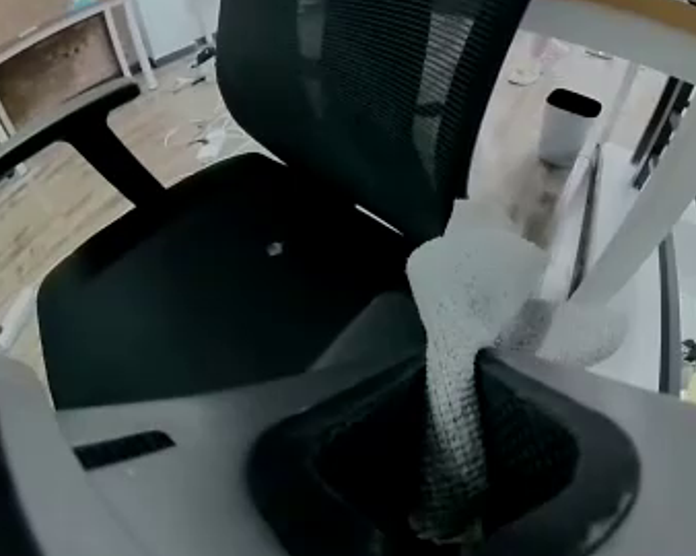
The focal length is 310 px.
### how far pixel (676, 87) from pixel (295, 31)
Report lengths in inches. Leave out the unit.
41.9

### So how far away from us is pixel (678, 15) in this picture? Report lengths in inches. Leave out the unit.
3.7

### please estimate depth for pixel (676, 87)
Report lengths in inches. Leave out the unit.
17.7

